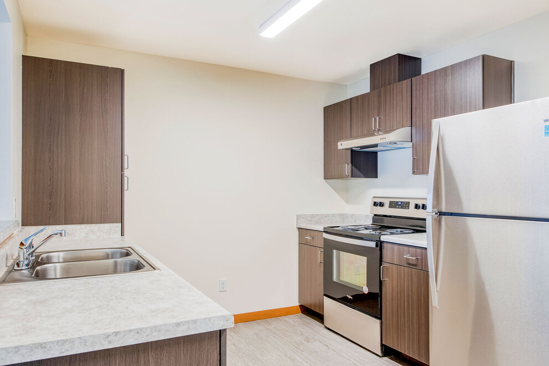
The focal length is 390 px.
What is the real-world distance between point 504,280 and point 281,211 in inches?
93.9

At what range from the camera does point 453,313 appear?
6.77 ft

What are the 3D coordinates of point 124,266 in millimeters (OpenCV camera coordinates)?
(-752, 419, 1974)

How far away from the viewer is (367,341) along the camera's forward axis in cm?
300

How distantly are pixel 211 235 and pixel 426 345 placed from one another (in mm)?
2011

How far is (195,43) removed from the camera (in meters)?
3.15

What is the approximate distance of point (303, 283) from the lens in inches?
155

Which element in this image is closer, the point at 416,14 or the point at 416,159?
the point at 416,14

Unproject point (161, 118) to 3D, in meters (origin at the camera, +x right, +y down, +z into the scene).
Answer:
(-0.98, -0.56, 3.44)

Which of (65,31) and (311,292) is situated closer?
(65,31)

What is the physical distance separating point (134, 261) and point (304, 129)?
2.61 meters

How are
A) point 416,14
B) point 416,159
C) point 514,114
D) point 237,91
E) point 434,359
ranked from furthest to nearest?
point 237,91
point 416,159
point 416,14
point 434,359
point 514,114

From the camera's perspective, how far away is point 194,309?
114 centimetres

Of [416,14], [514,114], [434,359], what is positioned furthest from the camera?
[416,14]

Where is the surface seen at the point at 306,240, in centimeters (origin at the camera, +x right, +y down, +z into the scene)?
(32, 57, 391)

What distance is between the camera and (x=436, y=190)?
2.18 meters

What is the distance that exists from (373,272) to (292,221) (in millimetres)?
1261

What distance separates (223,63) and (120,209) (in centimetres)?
166

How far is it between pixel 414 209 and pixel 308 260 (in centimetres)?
115

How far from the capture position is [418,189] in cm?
335

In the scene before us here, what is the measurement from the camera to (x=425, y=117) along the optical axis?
9.66 feet

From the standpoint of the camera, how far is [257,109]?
389 centimetres

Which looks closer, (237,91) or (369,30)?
(369,30)
